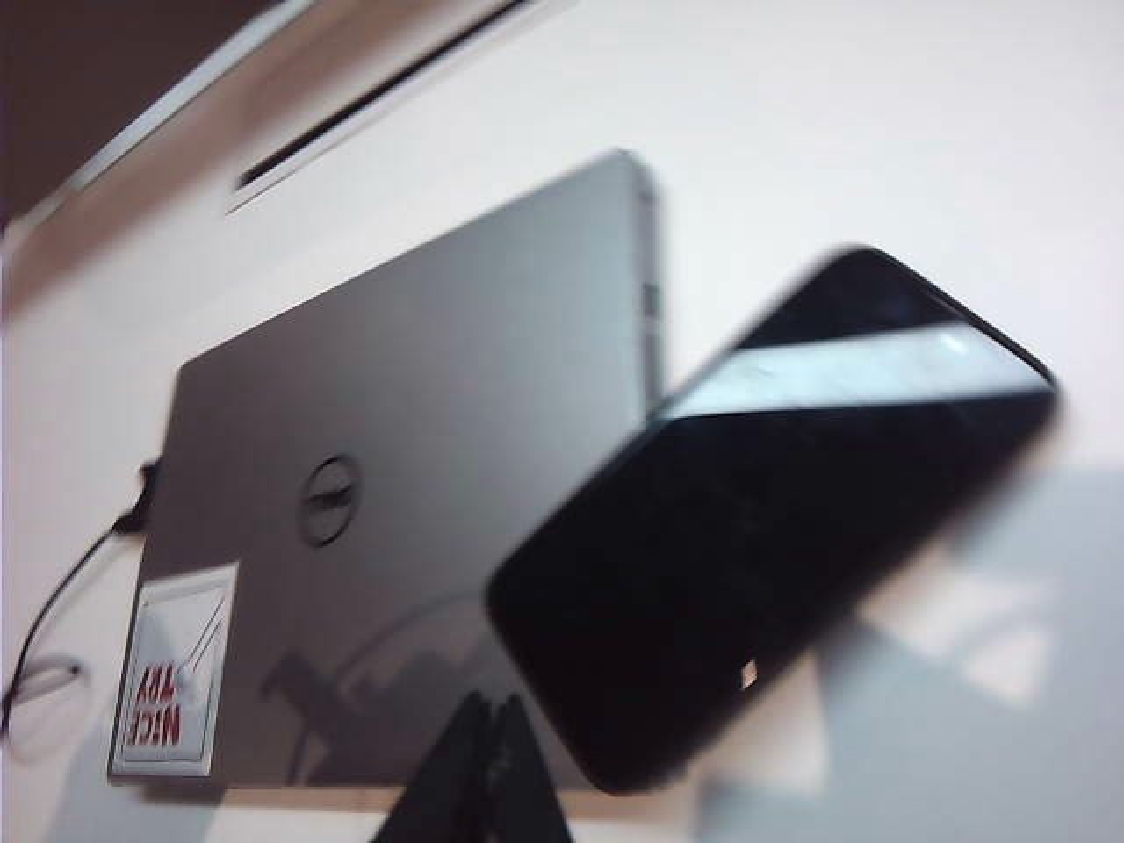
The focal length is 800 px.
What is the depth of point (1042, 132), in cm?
23.3
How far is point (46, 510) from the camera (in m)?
0.593
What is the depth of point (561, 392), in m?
0.288
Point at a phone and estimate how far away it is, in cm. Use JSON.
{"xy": [771, 510], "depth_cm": 22.1}
